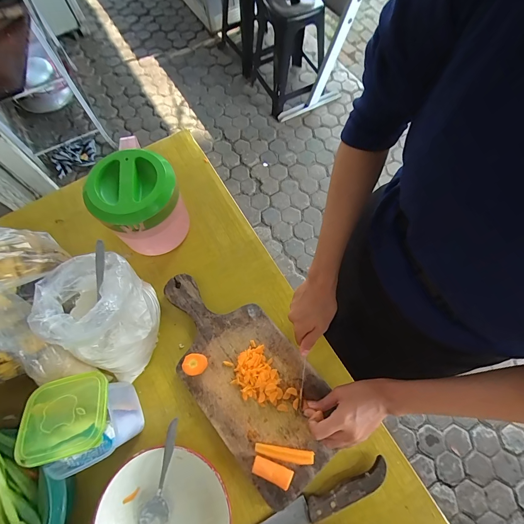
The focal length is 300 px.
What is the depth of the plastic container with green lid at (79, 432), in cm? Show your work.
Edge pixels: (19, 426), (144, 426)
Actual size ≈ 17.0 cm
Size in the image = 144 - 19 = 125 px
Distance from the camera = focal length * actual size / size in the image = 300 * 17.0 / 125 = 40.8 cm
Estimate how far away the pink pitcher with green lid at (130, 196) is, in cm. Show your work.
Edge pixels: (101, 159), (183, 241)
Actual size ≈ 20.2 cm
Size in the image = sqrt((183 - 101)^2 + (241 - 159)^2) = 116 px
Distance from the camera = focal length * actual size / size in the image = 300 * 20.2 / 116 = 52.2 cm
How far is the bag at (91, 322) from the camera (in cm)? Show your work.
Edge pixels: (37, 282), (154, 348)
Actual size ≈ 19.8 cm
Size in the image = sqrt((154 - 37)^2 + (348 - 282)^2) = 134 px
Distance from the camera = focal length * actual size / size in the image = 300 * 19.8 / 134 = 44.3 cm
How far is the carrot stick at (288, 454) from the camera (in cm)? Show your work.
Edge pixels: (254, 449), (314, 459)
Actual size ≈ 8.6 cm
Size in the image = sqrt((314 - 254)^2 + (459 - 449)^2) = 61 px
Distance from the camera = focal length * actual size / size in the image = 300 * 8.6 / 61 = 42.3 cm
